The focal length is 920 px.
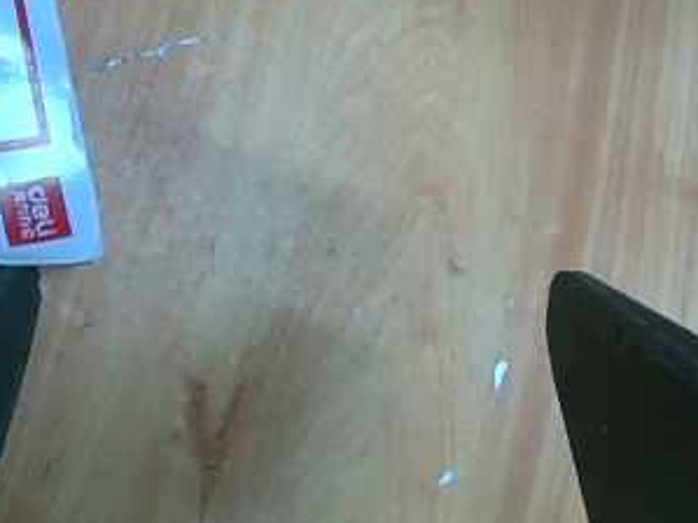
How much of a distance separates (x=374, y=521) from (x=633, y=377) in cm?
8.8

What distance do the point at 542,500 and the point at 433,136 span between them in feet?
0.279

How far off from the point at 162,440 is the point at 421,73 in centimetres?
9.5

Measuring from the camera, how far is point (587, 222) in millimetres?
225

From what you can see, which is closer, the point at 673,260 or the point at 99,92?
the point at 99,92

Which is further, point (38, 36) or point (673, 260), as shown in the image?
point (673, 260)

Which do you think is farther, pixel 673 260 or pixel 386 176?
pixel 673 260

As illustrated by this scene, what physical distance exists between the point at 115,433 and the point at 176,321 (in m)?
0.022

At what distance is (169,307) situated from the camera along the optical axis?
165mm

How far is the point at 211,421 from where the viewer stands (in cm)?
16.9

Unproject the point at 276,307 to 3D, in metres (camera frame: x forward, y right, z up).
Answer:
(0.178, -0.014, -0.008)

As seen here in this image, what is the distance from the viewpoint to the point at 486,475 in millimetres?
204

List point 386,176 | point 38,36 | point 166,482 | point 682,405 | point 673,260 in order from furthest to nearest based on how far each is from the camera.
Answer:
point 673,260, point 386,176, point 166,482, point 38,36, point 682,405

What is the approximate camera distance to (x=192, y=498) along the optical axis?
167 millimetres

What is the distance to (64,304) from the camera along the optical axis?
15.5cm

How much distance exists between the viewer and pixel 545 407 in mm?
215

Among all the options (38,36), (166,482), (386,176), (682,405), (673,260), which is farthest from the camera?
(673,260)

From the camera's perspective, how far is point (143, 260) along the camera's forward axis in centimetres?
16.3

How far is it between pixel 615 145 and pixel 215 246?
0.113 metres

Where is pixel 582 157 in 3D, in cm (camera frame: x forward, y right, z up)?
(22.6, 5.7, 2.6)

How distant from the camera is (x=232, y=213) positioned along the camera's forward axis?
173 millimetres

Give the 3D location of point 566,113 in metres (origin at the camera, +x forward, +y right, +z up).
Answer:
(0.223, 0.052, 0.036)

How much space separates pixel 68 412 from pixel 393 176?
82 millimetres
